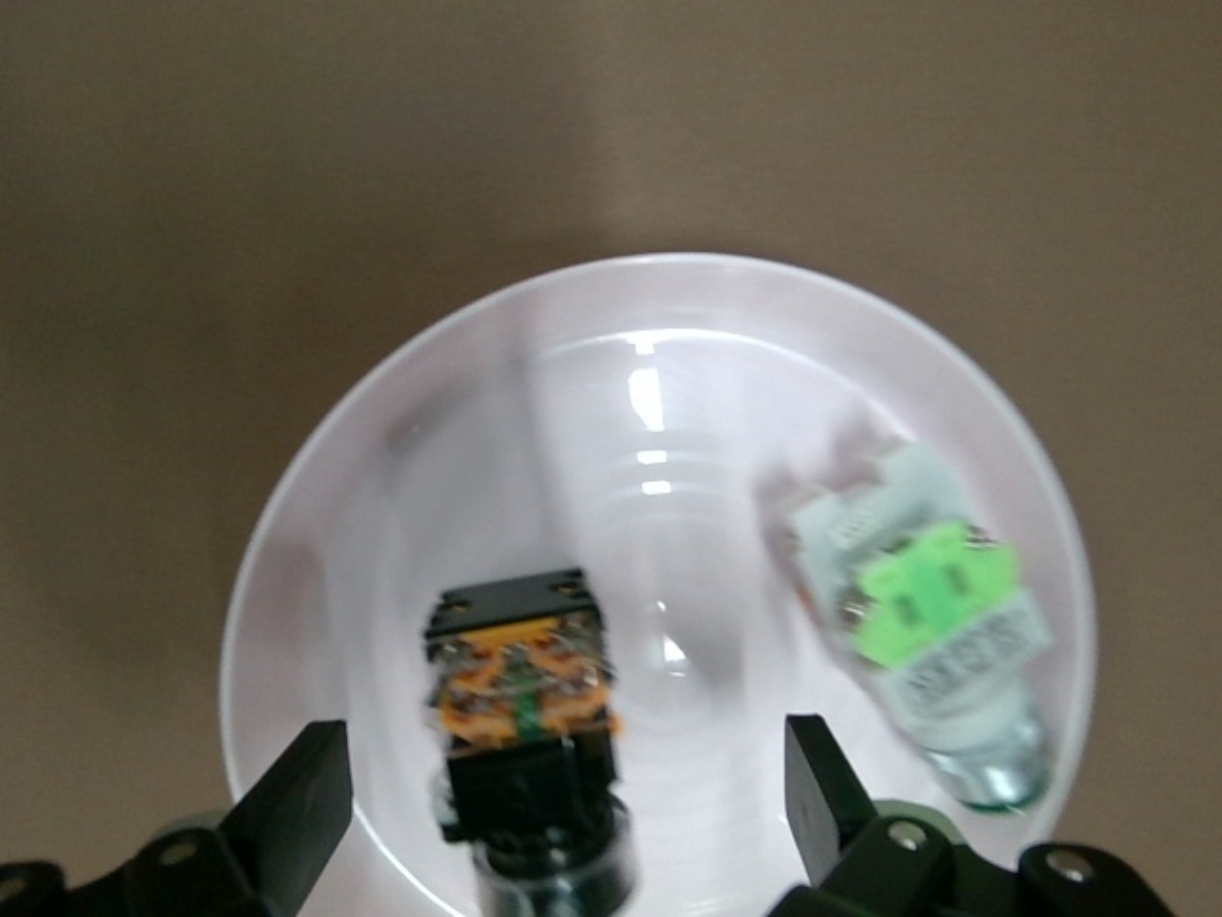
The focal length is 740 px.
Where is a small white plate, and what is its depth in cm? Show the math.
Location: (617, 419)
Endpoints: (237, 587), (1088, 582)
Span in the image = √((1088 − 237)² + (587 − 582)²) = 851 px
Real span ≈ 17.8 cm
Depth = focal length × real span / span in the image = 740 × 17.8 / 851 = 15.5 cm
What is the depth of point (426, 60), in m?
0.146
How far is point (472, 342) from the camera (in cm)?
14.6
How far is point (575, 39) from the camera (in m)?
0.148
